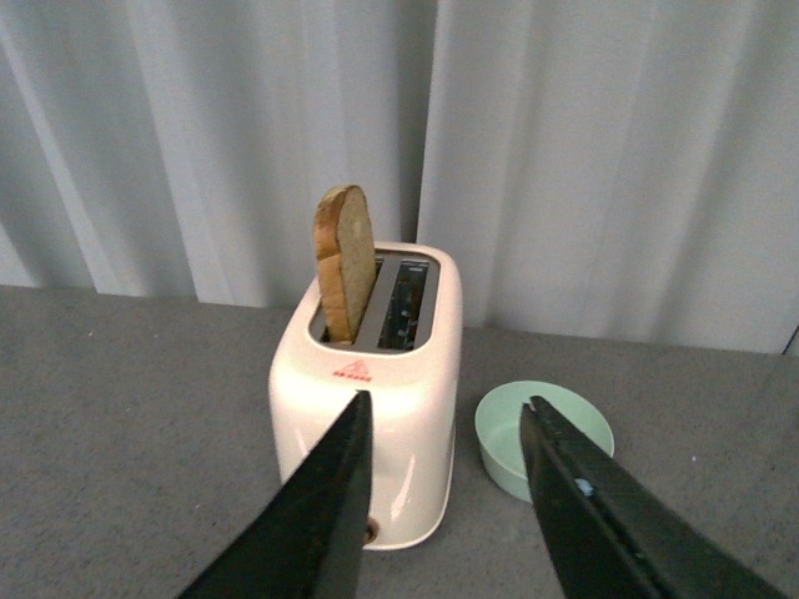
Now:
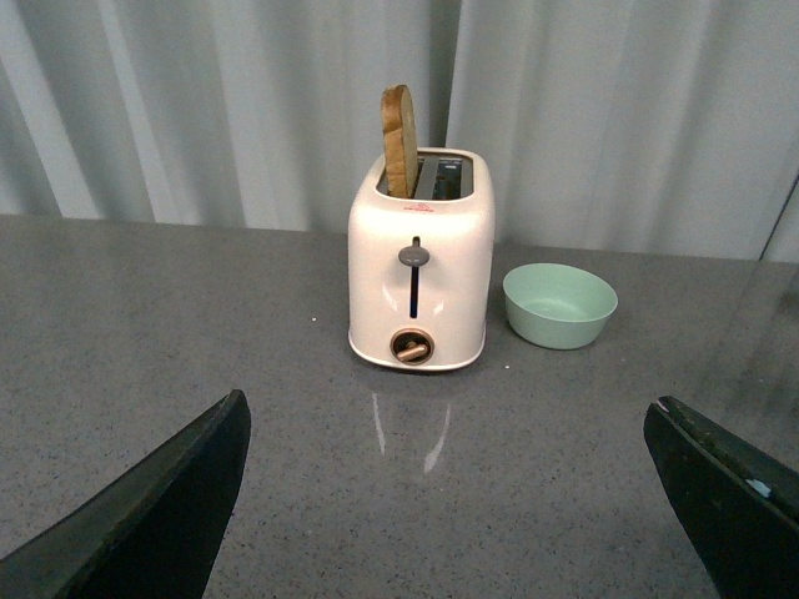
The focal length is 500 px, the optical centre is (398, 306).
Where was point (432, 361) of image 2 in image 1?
[378, 541]
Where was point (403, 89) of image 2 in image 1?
[347, 194]
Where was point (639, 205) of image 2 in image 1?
[645, 292]
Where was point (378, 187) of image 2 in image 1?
[312, 327]
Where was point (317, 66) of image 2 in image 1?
[269, 131]
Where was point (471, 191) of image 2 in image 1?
[429, 330]
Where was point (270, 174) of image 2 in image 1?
[219, 248]
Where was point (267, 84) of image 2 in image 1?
[209, 153]
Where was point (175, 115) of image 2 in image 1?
[109, 182]
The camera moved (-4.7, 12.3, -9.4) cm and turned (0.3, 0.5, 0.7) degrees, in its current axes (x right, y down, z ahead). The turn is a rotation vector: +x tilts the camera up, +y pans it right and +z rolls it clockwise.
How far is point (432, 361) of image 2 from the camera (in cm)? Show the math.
In image 1: (378, 541)
Lens distortion: small
With the camera's turn undone = (378, 541) rotated by (-0.3, -0.5, -0.7) degrees = (376, 545)
Shift in y = 545 − 361 = 184 px
Pixels from centre = 545 − 306 = 239 px
Depth = (focal length × move down − pixels from centre × move ahead) / shift = (500 × 12.3 − 239 × (-9.4)) / 184 = (6150 − (-2246.6)) / 184 = 8396.6 / 184 = 45.6 cm
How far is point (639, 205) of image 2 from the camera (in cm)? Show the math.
In image 1: (645, 292)
Lens distortion: small
With the camera's turn undone = (645, 292) rotated by (-0.3, -0.5, -0.7) degrees = (639, 292)
Shift in y = 292 − 205 = 87 px
Pixels from centre = 292 − 306 = -14 px
Depth = (focal length × move down − pixels from centre × move ahead) / shift = (500 × 12.3 − (-14) × (-9.4)) / 87 = (6150 − 131.6) / 87 = 6018.4 / 87 = 69.2 cm
